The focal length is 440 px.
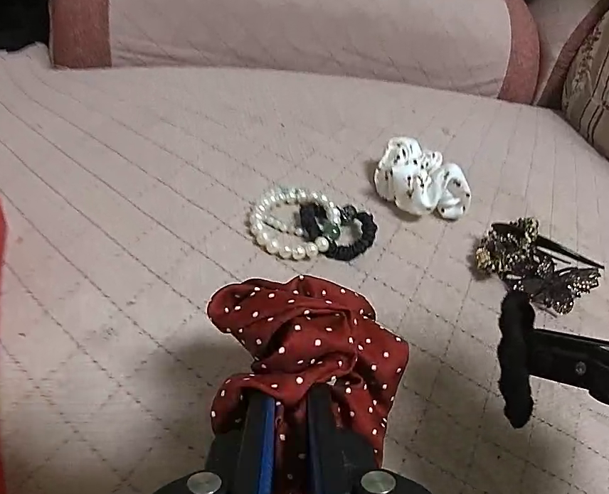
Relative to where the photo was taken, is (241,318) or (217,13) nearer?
(241,318)

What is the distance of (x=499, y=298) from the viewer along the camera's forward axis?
0.30 meters

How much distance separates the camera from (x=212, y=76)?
1.646ft

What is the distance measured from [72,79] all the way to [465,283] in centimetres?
49.1

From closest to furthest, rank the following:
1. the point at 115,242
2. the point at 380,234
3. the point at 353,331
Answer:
1. the point at 353,331
2. the point at 115,242
3. the point at 380,234

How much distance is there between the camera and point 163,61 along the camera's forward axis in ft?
1.78

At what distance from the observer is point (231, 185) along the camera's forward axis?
33.9 cm

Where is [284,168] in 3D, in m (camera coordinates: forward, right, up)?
(0.370, -0.016, 0.067)

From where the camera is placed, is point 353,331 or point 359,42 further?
point 359,42

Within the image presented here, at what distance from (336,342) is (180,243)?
0.18 m

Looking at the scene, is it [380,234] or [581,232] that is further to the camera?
[581,232]

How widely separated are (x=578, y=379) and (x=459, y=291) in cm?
17.6

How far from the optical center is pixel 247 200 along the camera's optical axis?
32.9 centimetres

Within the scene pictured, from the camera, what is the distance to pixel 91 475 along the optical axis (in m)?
0.16

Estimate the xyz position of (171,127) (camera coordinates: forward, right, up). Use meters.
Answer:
(0.391, -0.125, 0.115)

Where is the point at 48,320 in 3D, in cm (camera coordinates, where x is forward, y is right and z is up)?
(21.6, -14.6, -3.9)

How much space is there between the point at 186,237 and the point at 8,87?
36.9 cm

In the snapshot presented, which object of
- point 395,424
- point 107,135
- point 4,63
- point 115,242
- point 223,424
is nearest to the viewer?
point 223,424

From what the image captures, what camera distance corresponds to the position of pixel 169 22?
1.682 feet

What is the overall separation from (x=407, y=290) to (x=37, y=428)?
24.0 cm

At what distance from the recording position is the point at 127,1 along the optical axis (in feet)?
1.58

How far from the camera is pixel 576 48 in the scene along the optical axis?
63.9cm

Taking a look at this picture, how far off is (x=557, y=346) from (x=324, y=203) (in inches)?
8.50
